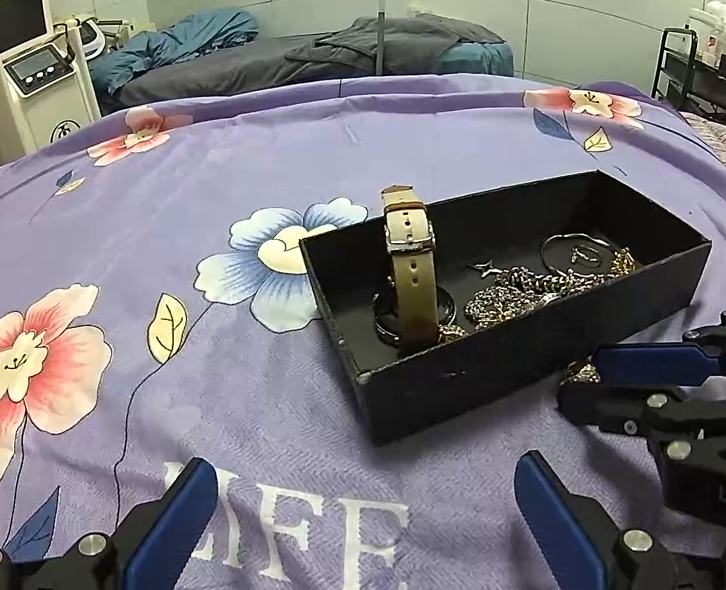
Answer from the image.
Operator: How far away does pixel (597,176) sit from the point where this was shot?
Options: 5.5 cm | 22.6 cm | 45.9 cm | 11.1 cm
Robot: 22.6 cm
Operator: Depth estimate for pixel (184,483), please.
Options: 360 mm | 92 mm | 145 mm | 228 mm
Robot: 92 mm
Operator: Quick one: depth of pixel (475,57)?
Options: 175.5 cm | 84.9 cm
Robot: 84.9 cm
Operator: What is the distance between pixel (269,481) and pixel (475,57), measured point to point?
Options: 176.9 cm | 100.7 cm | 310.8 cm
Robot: 100.7 cm
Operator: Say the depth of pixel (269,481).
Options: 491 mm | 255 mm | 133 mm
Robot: 133 mm
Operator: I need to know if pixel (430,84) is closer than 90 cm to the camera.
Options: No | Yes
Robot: Yes
